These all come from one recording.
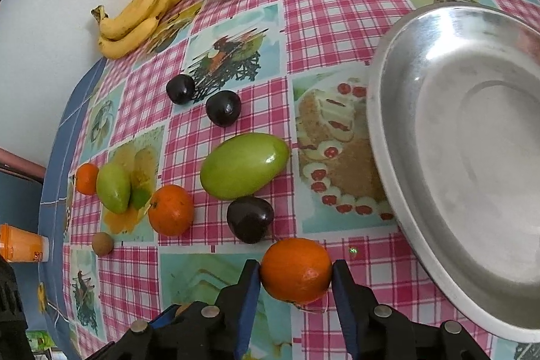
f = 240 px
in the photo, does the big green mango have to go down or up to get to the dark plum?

Down.

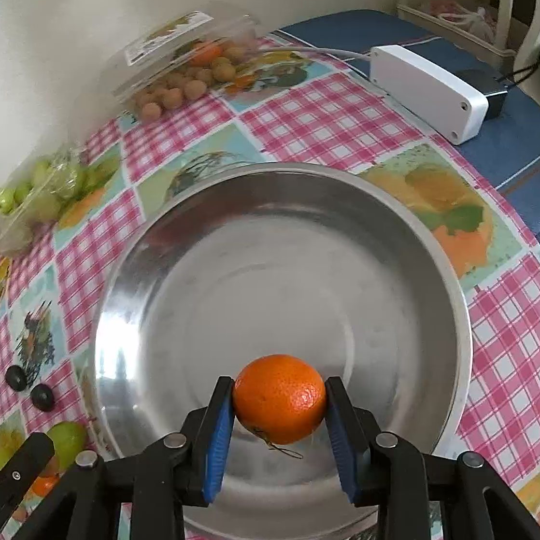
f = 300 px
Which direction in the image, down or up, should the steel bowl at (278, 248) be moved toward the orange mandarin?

Down.

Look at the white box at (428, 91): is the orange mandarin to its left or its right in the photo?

Left.

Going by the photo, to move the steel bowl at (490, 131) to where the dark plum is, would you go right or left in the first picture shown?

Left.

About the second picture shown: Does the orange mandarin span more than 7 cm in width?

No.

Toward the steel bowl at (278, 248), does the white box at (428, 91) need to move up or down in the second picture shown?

Down.

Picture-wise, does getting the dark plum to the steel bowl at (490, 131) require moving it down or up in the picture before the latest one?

Up.

